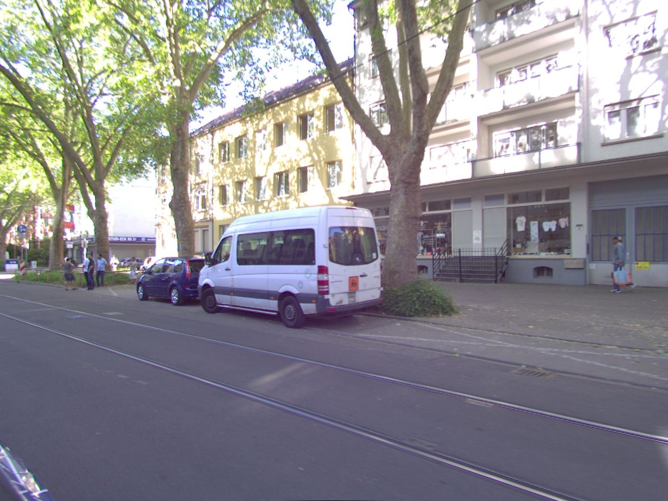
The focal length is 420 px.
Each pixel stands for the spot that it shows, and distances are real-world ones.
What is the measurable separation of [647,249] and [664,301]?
13.8ft

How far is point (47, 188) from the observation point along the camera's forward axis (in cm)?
4179

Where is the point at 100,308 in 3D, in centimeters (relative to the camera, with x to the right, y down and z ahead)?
(-787, 190, 1410)

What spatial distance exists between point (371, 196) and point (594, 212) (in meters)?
10.4

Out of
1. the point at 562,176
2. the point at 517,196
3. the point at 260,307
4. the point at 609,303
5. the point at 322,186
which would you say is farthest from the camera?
the point at 322,186

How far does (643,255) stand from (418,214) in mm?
10919

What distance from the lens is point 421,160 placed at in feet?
34.1

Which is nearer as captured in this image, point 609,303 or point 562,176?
point 609,303

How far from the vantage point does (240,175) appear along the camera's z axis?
34241mm

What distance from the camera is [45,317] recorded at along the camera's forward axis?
11455 millimetres

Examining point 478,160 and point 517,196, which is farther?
point 517,196

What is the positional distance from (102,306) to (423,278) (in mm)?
11415

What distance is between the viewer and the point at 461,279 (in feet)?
63.2

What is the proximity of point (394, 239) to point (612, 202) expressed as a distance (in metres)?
11.2

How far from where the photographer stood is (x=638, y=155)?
15797 mm

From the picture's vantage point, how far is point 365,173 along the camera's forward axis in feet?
82.5

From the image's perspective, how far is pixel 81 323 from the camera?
404 inches

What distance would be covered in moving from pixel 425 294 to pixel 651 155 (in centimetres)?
1044

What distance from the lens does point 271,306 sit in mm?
9553

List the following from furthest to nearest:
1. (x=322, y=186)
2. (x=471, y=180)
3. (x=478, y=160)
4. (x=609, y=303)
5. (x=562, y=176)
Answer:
(x=322, y=186) > (x=478, y=160) > (x=471, y=180) > (x=562, y=176) > (x=609, y=303)

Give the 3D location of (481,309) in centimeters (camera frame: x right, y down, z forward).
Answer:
(394, 155, 1113)

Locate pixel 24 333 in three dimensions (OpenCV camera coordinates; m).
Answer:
(-6.53, 1.70, 8.81)

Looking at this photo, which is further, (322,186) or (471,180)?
(322,186)
